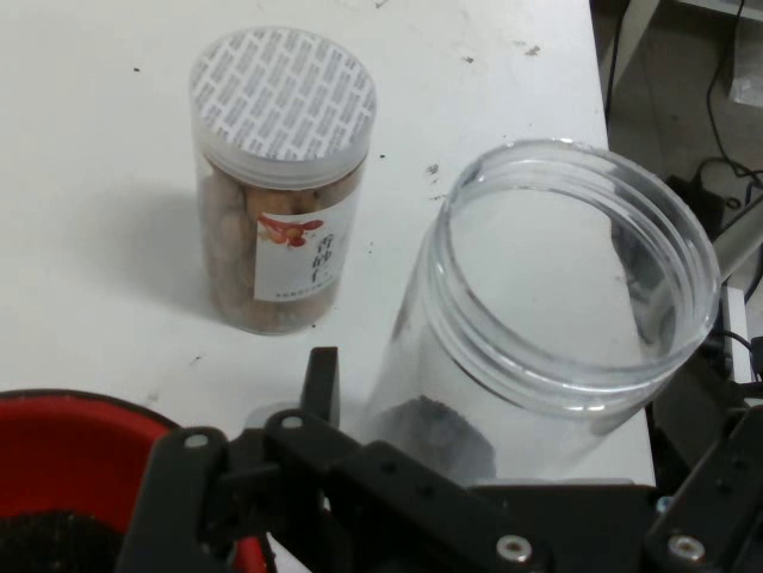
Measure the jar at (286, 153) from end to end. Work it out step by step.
Real size ≈ 13.0 cm
Edges: (277, 28), (300, 328)
Apparent size = √((300 - 277)² + (328 - 28)²) = 301 px
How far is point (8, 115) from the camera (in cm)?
37.4
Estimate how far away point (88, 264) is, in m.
0.34
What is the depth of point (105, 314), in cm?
32.3
